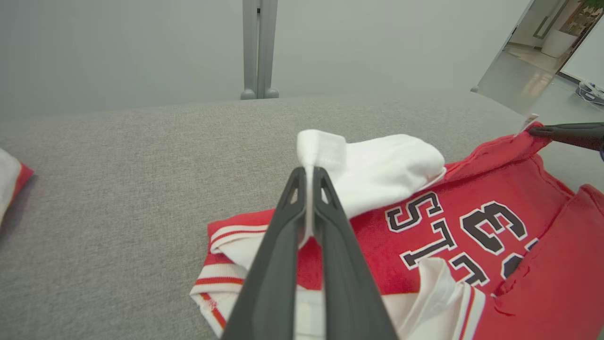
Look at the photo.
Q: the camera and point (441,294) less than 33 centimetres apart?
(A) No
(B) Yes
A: B
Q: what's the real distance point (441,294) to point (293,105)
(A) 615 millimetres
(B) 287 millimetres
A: B
